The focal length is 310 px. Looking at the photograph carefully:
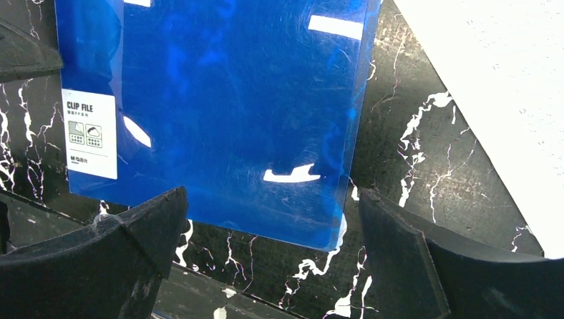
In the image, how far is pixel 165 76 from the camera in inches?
9.71

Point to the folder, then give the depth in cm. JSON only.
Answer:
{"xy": [218, 91], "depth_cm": 23.6}

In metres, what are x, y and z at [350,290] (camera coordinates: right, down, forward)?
(0.054, 0.103, 0.243)

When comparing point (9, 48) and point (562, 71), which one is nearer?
point (562, 71)

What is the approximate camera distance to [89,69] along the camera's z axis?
0.26 meters

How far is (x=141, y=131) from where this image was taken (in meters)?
0.27

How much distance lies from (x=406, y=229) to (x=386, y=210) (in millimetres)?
19

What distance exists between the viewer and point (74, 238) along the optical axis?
85 mm

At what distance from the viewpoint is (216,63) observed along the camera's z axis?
0.23 metres

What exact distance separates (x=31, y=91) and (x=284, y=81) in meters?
0.25

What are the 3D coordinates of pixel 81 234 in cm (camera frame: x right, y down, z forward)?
(-5.8, 2.2, 8.9)

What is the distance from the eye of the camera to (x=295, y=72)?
0.704ft

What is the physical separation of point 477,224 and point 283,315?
0.17 meters

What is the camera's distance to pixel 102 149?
0.904 ft

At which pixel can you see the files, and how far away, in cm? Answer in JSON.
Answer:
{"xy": [512, 77], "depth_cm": 17.5}

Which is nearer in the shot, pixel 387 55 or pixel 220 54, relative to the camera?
pixel 387 55

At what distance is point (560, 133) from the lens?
174 millimetres
